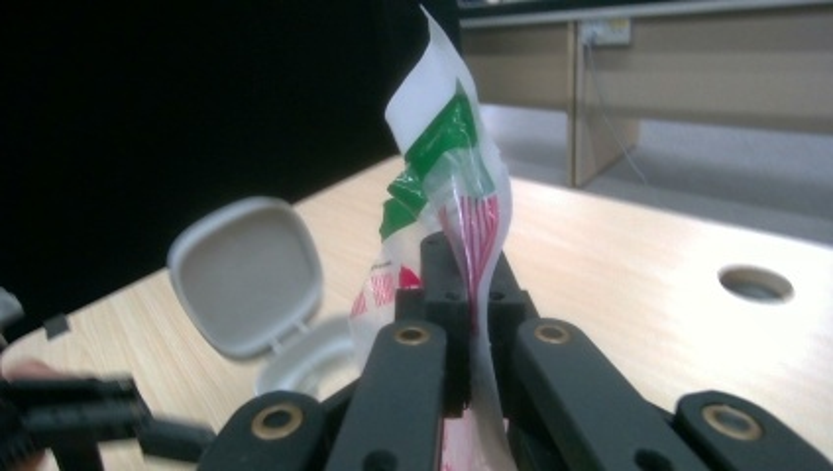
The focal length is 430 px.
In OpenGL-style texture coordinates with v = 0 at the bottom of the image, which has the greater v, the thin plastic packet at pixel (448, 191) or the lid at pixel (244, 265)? The thin plastic packet
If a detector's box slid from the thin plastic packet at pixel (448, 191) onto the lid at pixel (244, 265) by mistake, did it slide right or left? Left
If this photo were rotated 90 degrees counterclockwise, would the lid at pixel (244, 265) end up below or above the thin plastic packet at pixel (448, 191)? Below
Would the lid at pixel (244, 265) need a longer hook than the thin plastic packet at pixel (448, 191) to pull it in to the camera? Yes
